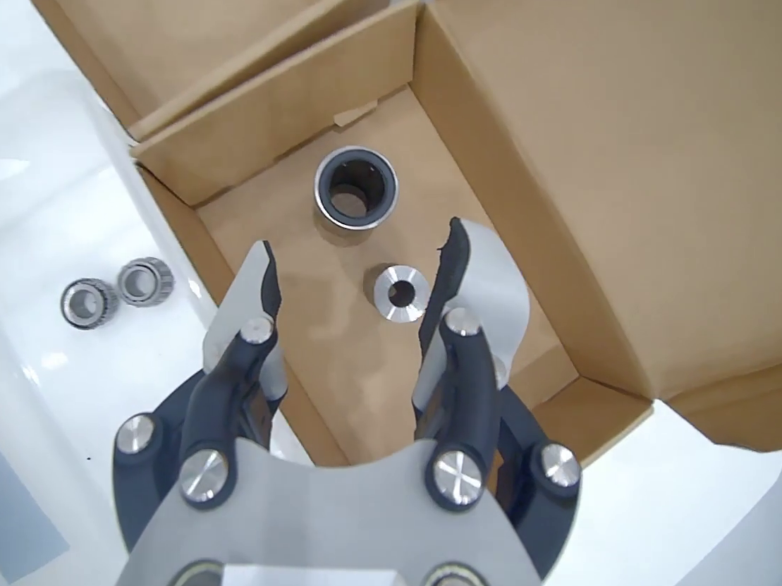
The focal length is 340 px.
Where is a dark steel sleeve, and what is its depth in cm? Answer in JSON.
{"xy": [355, 185], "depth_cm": 24.3}
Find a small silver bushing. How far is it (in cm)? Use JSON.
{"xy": [404, 293], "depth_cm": 22.2}
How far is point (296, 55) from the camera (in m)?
0.202
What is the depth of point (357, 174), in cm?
22.2
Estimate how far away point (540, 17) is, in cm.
18.0
